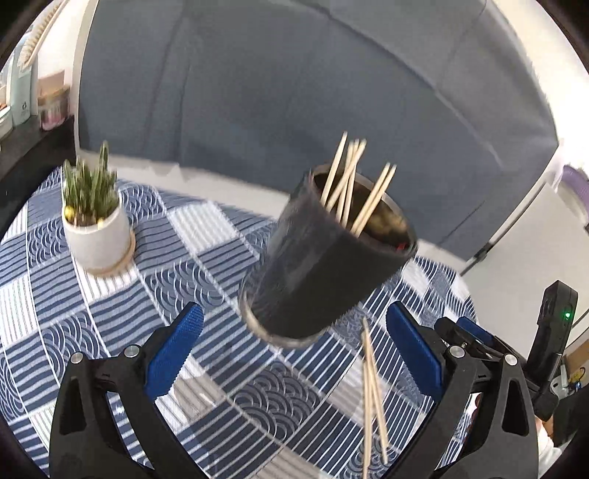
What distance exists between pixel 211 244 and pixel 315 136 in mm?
226

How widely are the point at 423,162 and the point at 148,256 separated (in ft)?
1.57

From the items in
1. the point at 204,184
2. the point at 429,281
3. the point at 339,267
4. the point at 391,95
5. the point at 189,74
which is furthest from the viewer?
the point at 429,281

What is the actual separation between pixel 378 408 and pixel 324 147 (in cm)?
38.8

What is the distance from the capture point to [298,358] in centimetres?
22.3

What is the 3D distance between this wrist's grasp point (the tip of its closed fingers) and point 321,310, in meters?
0.06

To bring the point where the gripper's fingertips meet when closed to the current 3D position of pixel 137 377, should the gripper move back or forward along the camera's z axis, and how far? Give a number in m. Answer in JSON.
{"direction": "back", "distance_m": 0.081}

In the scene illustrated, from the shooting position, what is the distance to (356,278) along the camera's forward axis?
0.487ft

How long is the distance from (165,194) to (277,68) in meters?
0.24

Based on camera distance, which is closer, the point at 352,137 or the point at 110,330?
the point at 110,330

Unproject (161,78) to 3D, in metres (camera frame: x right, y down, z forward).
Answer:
(-0.195, -0.236, 0.226)

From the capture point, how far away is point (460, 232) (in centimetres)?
53.8

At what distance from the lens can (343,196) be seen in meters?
0.19

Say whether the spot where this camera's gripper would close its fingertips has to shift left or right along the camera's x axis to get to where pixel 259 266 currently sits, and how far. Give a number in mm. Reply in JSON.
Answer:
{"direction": "left", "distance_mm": 33}

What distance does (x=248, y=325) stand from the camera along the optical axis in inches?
8.89

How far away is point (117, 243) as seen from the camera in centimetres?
17.7

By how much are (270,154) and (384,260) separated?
278 millimetres

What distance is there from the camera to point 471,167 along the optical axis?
0.38m

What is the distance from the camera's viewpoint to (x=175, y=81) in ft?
0.77

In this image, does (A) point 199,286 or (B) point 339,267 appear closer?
(B) point 339,267

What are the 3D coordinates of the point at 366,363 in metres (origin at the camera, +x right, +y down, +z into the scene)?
(0.093, 0.158, 0.247)

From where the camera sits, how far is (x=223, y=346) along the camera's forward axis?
19.9cm

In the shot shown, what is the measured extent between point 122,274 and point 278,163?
28.6 centimetres

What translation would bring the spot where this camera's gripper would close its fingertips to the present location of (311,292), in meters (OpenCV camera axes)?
(0.013, 0.005, 0.036)

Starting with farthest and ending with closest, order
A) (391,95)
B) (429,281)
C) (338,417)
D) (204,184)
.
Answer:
(429,281)
(204,184)
(391,95)
(338,417)

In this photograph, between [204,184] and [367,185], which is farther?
[204,184]

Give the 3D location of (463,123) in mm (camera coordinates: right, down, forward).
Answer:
(326, -223, 302)
